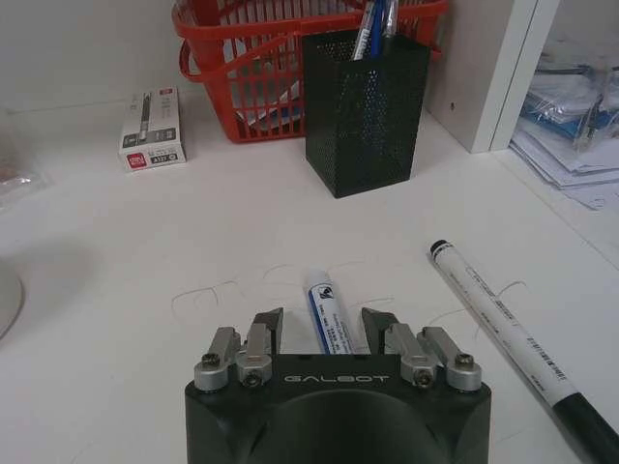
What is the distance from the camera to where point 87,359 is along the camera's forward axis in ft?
0.71

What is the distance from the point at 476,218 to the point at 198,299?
0.21 meters

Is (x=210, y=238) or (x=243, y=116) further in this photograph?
(x=243, y=116)

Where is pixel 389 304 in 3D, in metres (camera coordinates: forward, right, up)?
(0.235, 0.052, -0.043)

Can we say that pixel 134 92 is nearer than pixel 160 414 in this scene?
No

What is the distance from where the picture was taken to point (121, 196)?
331mm

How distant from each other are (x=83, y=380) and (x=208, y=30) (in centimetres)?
25.9

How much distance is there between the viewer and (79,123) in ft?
1.45

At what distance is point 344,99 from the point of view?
25.9cm

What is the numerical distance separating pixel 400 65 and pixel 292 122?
141 mm

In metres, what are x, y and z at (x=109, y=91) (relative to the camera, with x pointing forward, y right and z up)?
(0.475, -0.248, 0.182)

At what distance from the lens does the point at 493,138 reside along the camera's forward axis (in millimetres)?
350

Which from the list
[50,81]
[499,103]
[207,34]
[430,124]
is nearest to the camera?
[207,34]

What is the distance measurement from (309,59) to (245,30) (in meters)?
0.06

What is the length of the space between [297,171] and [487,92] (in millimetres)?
176

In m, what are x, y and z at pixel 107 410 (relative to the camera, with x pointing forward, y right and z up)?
(0.194, -0.102, -0.090)

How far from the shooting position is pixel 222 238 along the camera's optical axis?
0.937 feet

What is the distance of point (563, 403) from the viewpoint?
174mm

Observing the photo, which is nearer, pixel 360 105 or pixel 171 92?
pixel 360 105

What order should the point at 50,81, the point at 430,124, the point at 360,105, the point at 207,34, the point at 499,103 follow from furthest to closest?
the point at 50,81 > the point at 430,124 > the point at 499,103 > the point at 207,34 > the point at 360,105

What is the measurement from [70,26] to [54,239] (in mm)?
281

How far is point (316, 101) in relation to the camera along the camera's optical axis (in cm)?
29.3

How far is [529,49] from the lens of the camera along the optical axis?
0.30 meters
